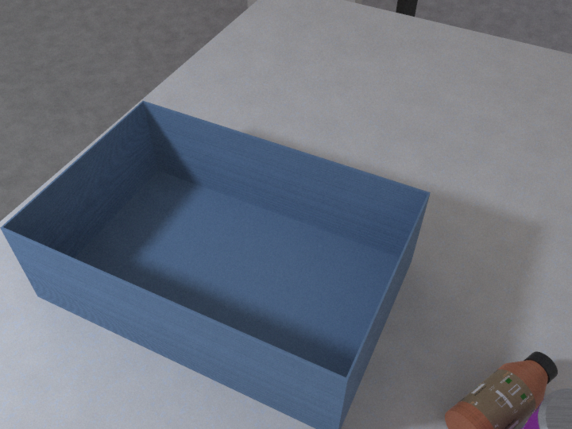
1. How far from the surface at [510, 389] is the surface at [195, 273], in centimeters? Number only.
36.0
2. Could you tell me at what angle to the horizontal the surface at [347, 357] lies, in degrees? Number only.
0
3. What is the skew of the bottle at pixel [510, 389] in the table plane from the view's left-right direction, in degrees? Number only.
36
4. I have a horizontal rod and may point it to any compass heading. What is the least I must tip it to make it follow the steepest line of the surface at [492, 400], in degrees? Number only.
7
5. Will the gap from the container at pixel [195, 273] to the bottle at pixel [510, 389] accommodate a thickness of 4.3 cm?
Yes
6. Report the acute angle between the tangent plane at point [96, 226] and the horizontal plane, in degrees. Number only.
90
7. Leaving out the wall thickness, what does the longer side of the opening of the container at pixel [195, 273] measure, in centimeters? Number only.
36.8
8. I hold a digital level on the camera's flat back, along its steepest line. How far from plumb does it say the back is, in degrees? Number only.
47
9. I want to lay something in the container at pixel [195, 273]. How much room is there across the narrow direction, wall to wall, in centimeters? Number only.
23.6
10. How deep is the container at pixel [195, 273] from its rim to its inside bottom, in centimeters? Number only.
11.7
